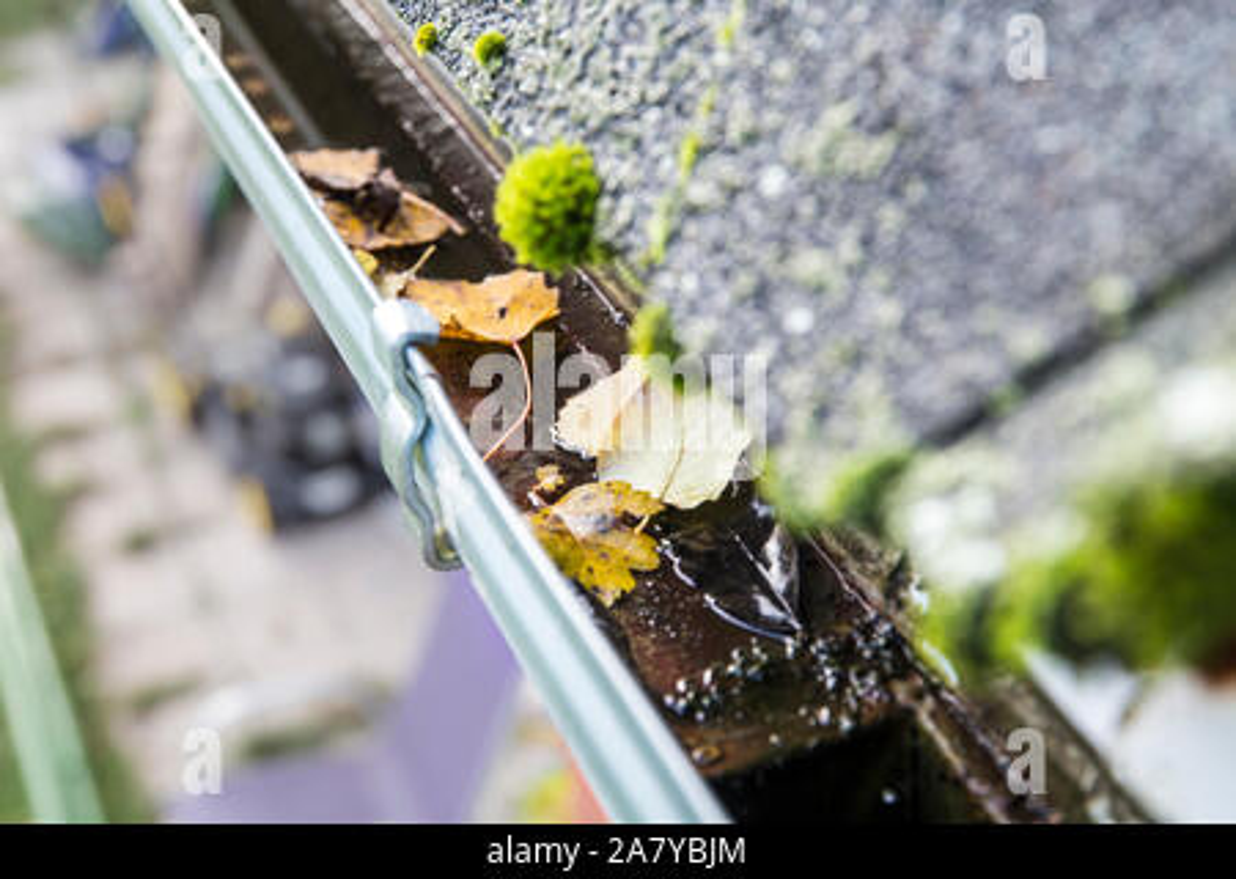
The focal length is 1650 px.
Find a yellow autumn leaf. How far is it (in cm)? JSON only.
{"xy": [657, 435], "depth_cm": 49.6}
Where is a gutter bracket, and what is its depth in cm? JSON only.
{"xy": [410, 424], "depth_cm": 46.2}
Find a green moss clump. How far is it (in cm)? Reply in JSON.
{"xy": [550, 207], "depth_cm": 44.1}
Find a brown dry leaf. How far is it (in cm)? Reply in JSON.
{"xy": [487, 306], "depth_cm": 52.3}
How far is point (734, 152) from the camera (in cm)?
41.3
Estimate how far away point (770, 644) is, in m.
0.470
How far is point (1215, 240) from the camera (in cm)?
35.2
